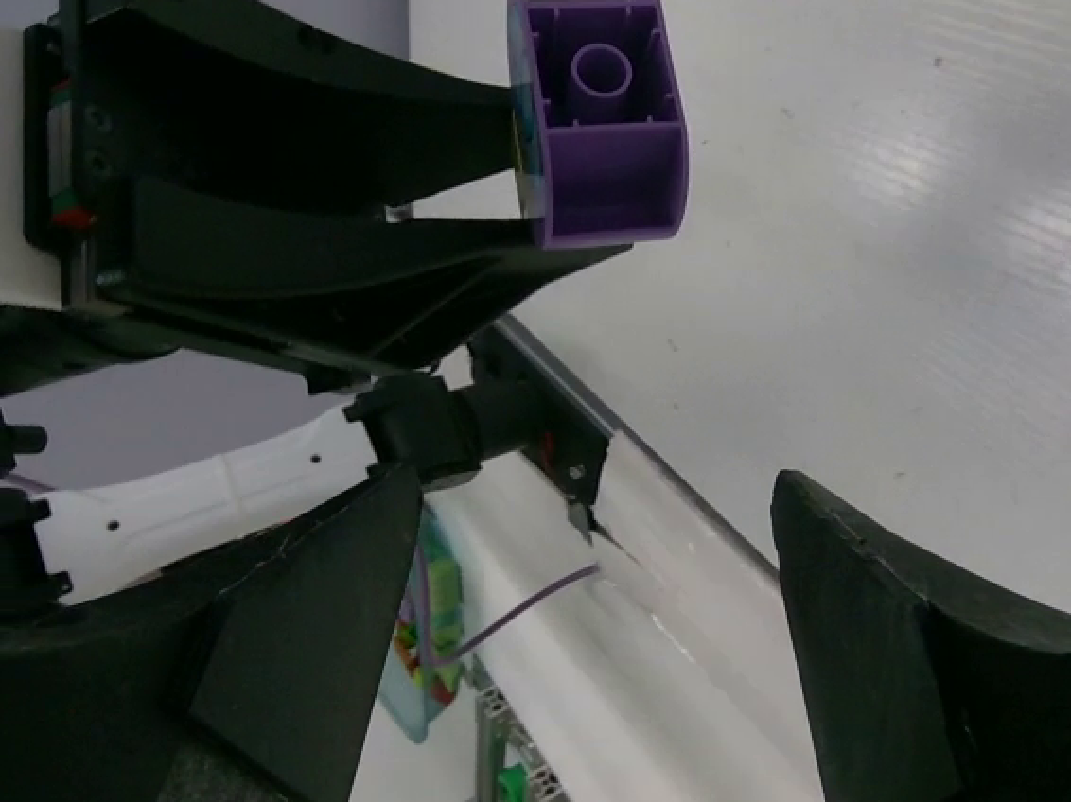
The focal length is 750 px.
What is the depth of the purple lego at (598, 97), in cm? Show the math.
Actual span ≈ 5.4 cm
Edge pixels: (592, 1), (608, 245)
Span in the image = √((608 − 592)² + (245 − 1)²) = 245 px
Depth = focal length × actual span / span in the image = 750 × 5.4 / 245 = 16.5 cm
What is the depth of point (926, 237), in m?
0.304
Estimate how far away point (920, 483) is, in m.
0.337
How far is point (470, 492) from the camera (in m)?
0.822
